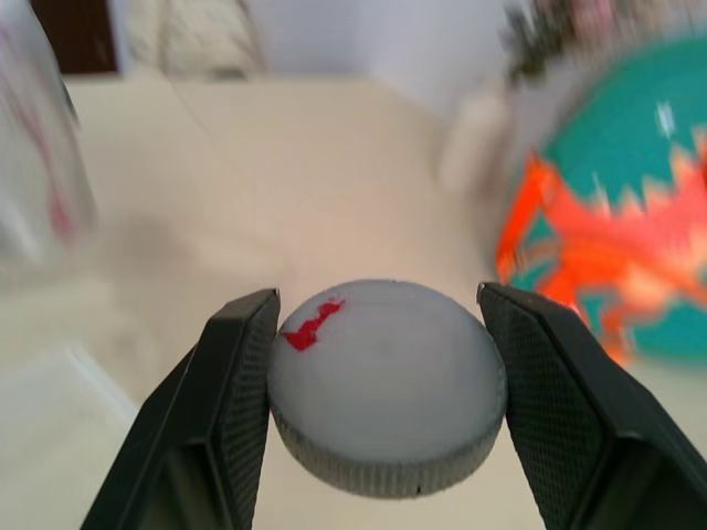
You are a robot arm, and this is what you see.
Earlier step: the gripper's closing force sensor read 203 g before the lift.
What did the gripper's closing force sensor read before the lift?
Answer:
203 g
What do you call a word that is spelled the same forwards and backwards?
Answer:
It is called a palindrome.
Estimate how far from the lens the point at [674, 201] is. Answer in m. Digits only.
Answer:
0.356
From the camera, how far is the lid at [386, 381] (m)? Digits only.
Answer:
0.079
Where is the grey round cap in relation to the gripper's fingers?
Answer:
The grey cap is between the gripper's two black fingers.
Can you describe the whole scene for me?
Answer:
A black two-fingered gripper is holding a round grey cap with a red mark on top, above a pale surface. A teal object with an orange and red creature design is on the right, and a see-through item is on the left. The background is blurry, with a whitish upright object and what looks like some flowers or leaves near the wall.
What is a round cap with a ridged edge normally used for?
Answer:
It is normally used to close a bottle or similar container.
